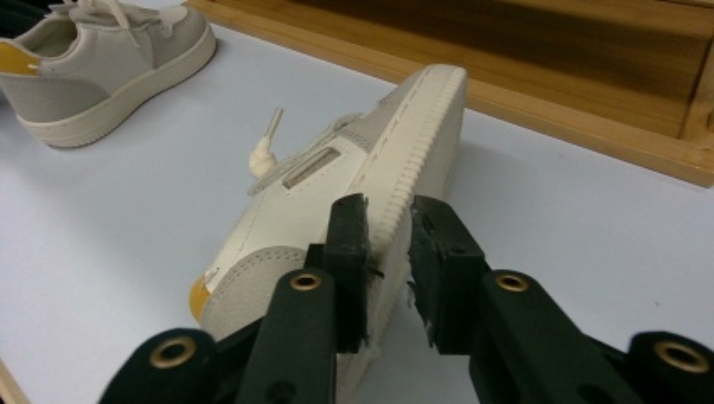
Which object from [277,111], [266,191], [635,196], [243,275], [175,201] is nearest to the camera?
[243,275]

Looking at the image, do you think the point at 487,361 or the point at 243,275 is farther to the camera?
the point at 243,275

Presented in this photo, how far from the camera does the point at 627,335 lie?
0.488ft

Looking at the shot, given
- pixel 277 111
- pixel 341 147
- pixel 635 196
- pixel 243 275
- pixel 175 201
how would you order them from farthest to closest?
pixel 277 111, pixel 175 201, pixel 635 196, pixel 341 147, pixel 243 275

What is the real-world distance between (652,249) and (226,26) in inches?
14.95

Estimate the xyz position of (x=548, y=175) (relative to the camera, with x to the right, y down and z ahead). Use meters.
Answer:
(0.108, -0.014, 0.205)

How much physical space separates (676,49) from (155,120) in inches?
15.11

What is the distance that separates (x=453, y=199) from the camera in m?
0.200

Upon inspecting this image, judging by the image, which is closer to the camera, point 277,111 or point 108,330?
point 108,330

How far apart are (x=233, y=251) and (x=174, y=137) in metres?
0.189

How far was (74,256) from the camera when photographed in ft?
0.658

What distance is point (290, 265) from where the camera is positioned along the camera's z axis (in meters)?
0.091

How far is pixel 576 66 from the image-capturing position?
26.0cm

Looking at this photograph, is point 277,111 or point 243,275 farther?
point 277,111

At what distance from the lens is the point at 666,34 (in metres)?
0.275

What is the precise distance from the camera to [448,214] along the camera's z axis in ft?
0.292

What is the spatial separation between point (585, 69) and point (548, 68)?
2.4cm

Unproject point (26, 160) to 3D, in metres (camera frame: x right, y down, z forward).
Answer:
(-0.234, -0.029, 0.258)

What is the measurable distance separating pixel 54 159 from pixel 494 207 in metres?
0.294

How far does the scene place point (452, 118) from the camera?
0.469ft

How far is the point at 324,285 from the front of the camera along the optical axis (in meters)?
0.069

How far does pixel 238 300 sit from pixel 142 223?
0.504ft

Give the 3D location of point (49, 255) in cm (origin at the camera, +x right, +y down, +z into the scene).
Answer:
(-17.1, 3.0, 20.3)
